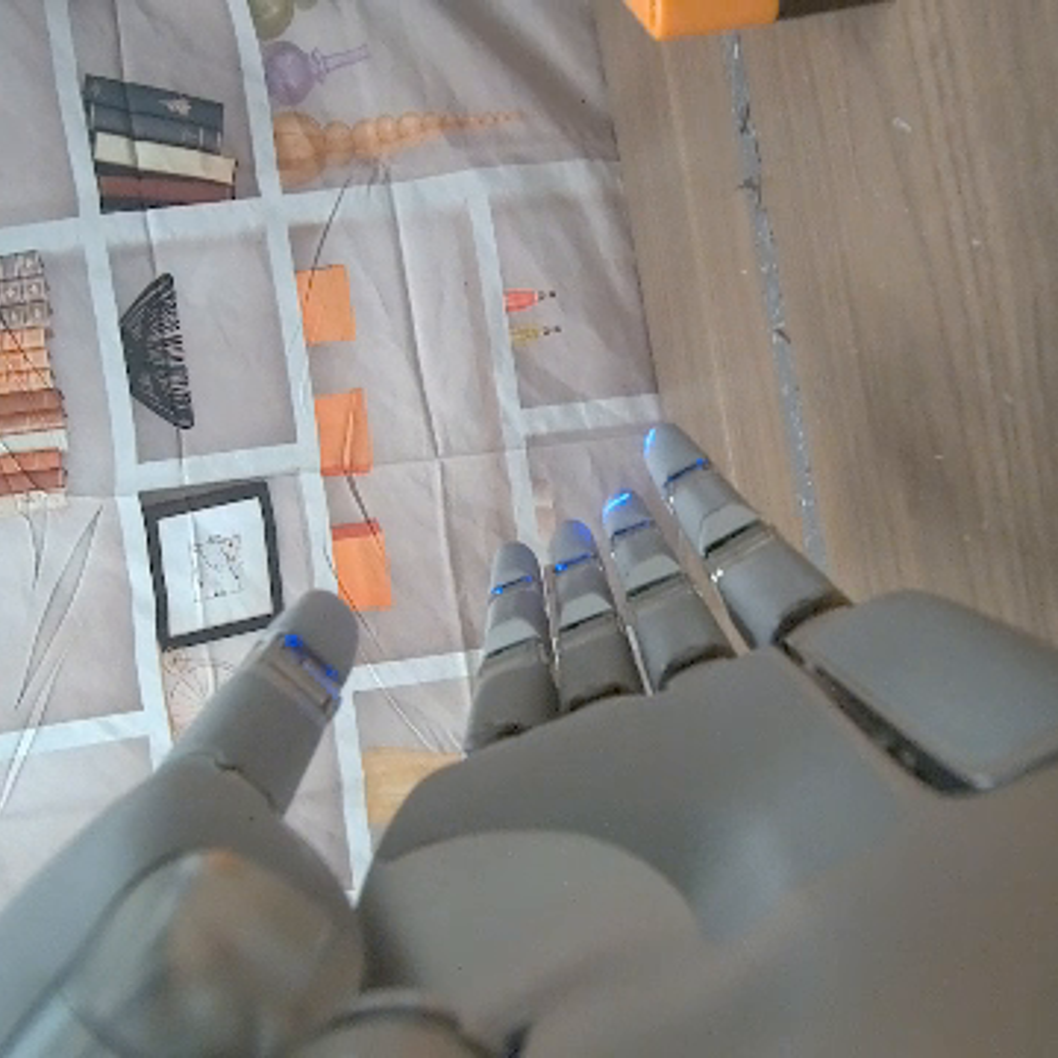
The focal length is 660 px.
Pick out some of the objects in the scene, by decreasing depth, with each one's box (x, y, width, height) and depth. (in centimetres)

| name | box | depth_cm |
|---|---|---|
| orange plastic object | [297, 264, 59, 83] | 51.7 |
| orange plastic object | [314, 388, 59, 88] | 51.4 |
| orange plastic object | [332, 520, 59, 91] | 51.2 |

